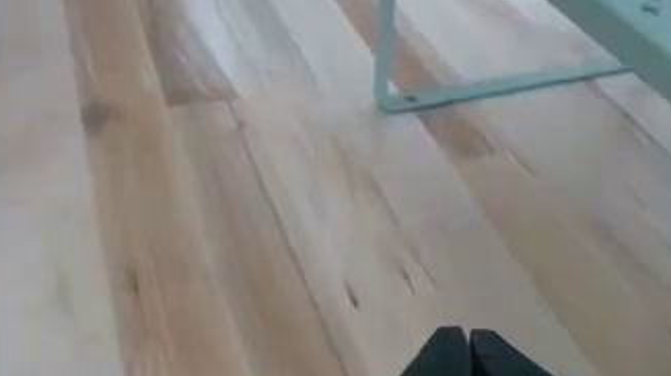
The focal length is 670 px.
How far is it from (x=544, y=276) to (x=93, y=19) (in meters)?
0.317

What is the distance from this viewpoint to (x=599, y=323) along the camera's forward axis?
27.2 centimetres

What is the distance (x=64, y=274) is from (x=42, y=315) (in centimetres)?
2.1

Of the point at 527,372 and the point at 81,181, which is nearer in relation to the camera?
the point at 527,372

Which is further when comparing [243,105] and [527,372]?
[243,105]

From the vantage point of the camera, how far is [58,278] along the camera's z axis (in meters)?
0.281

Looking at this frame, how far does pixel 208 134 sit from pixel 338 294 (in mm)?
125

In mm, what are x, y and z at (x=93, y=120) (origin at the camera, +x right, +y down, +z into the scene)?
(-122, -34, 362)

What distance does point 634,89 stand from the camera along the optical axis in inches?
16.38

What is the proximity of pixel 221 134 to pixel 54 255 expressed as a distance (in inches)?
4.15

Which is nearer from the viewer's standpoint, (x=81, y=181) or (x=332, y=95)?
(x=81, y=181)

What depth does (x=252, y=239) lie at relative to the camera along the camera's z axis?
0.990 ft

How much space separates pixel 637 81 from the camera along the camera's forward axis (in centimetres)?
42.3

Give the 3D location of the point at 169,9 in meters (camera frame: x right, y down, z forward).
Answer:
(-0.105, -0.114, 0.455)

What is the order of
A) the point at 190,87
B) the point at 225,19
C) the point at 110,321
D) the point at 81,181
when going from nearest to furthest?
the point at 110,321 < the point at 81,181 < the point at 190,87 < the point at 225,19

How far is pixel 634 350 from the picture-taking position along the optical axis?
26.2 cm

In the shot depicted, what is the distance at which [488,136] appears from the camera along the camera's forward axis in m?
0.369

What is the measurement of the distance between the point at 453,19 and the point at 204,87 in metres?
0.184

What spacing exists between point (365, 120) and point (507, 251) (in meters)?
0.116

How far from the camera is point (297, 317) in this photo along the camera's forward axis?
0.883ft

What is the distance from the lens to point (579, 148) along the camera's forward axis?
36.5 cm

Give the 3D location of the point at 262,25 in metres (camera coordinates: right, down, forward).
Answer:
(-0.045, -0.103, 0.447)

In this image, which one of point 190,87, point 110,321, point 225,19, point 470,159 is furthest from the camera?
point 225,19
